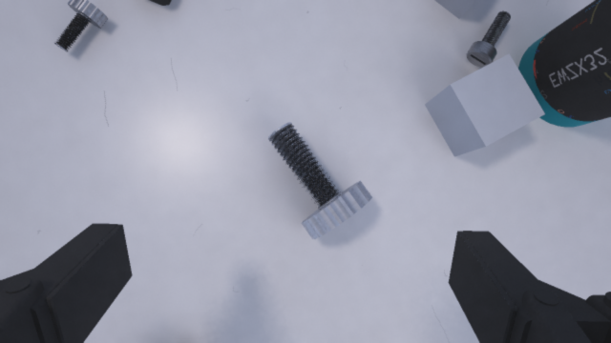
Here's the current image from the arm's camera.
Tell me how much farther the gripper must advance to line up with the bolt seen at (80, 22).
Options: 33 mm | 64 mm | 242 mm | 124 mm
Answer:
124 mm
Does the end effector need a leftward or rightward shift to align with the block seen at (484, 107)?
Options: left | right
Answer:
right
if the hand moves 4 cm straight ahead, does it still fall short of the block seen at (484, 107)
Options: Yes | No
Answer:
Yes
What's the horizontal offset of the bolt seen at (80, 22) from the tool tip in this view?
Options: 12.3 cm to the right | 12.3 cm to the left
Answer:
12.3 cm to the left
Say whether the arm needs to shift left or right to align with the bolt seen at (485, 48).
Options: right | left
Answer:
right
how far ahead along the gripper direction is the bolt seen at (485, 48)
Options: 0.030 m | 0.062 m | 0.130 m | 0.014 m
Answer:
0.130 m
